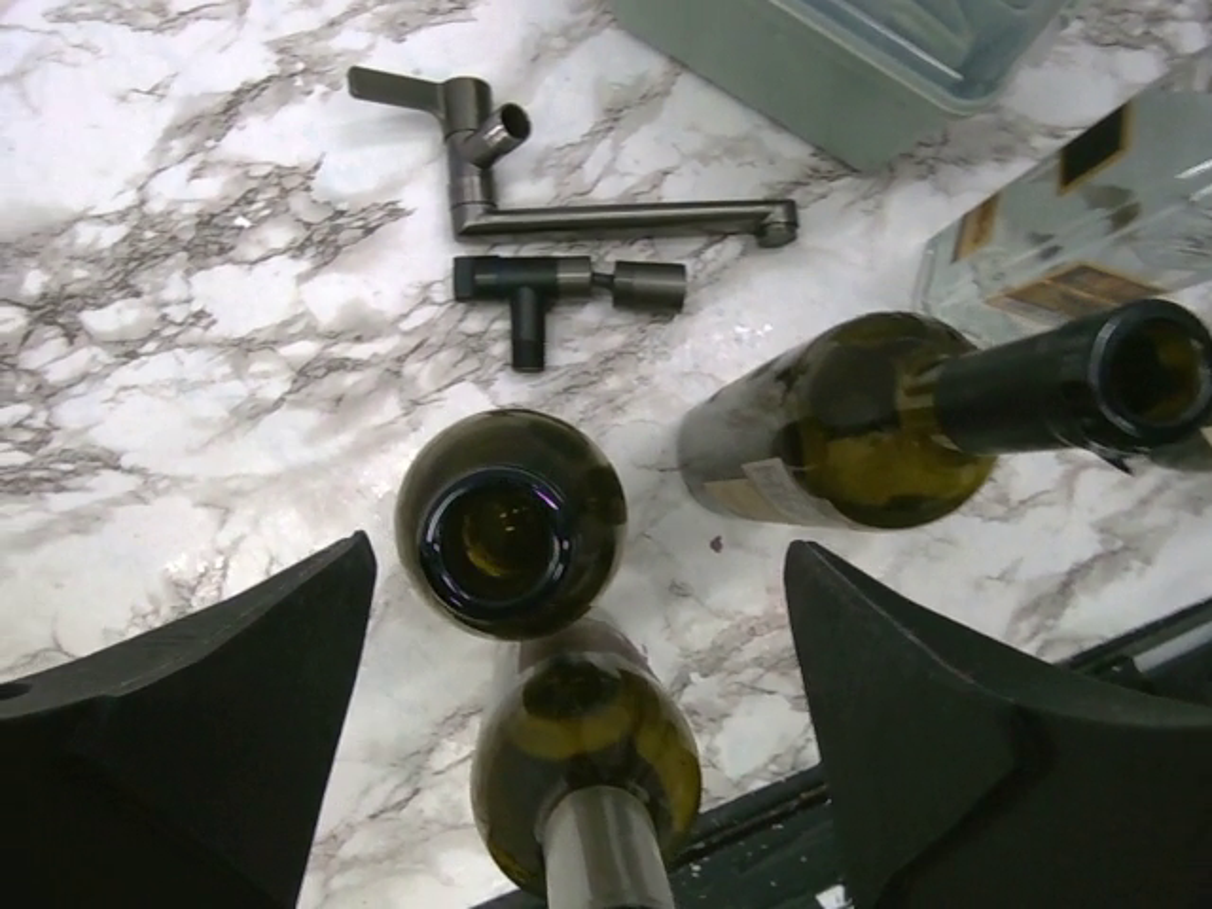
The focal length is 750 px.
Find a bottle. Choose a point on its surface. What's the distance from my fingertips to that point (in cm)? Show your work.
Where the fingertips would meet: at (578, 558), depth ~ 14.9 cm
Bottle: at (873, 427), depth ~ 21.9 cm
Ahead = object depth - fingertip depth = 21.9 - 14.9 = 7.0 cm
Right of the fingertips ~ 8.4 cm
Down from the fingertips ~ -3.0 cm
Straight-line distance = sqrt(ahead**2 + right**2 + down**2) = sqrt(7.0**2 + 8.4**2 + (-3.0)**2) = 11.3 cm
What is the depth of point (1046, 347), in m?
0.153
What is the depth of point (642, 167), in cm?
43.3
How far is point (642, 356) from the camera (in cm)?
42.8
